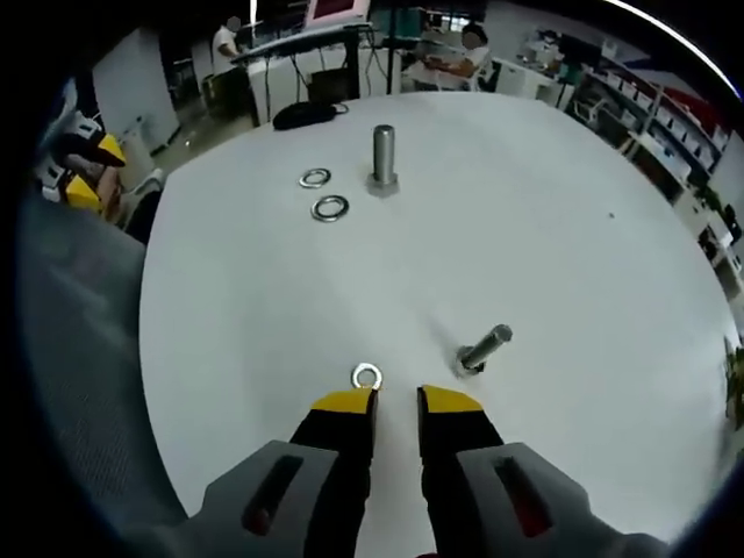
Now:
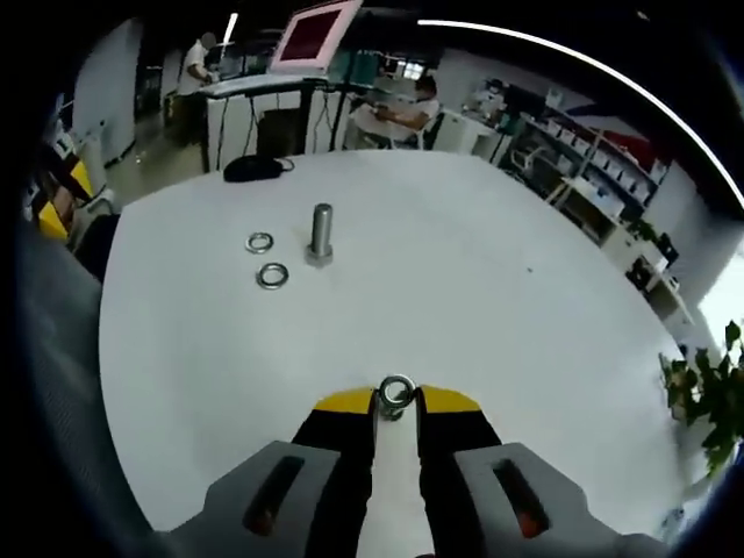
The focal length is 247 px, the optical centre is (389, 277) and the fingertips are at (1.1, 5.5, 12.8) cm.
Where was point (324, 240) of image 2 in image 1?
[389, 165]
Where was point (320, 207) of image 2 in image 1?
[380, 128]
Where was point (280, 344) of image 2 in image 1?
[338, 280]
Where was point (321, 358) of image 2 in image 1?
[386, 295]
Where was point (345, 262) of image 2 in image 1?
[409, 196]
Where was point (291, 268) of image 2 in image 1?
[351, 198]
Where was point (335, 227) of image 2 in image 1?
[398, 155]
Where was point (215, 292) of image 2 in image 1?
[266, 231]
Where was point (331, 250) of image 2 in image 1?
[396, 179]
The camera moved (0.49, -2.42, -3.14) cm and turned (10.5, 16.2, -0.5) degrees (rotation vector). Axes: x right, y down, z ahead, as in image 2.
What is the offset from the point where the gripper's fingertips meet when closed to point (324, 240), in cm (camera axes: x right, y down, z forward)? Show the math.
Same point in image 1: (389, 165)
Lens distortion: too large to triangulate
Depth ≈ 24.8 cm
Right of the camera ≈ -6.7 cm
Down from the camera ≈ -3.9 cm
Offset = (right, down, depth) − fingertips = (-6.7, -3.9, 24.8) − (1.1, 5.5, 12.8) = (-7.8, -9.4, 12.0) cm
Between the fingers? no
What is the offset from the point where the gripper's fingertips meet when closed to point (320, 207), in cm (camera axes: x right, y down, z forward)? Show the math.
Same point in image 1: (380, 128)
Lens distortion: too large to triangulate
Depth ≈ 22.4 cm
Right of the camera ≈ -6.6 cm
Down from the camera ≈ -6.7 cm
Offset = (right, down, depth) − fingertips = (-6.6, -6.7, 22.4) − (1.1, 5.5, 12.8) = (-7.7, -12.2, 9.6) cm
Between the fingers? no
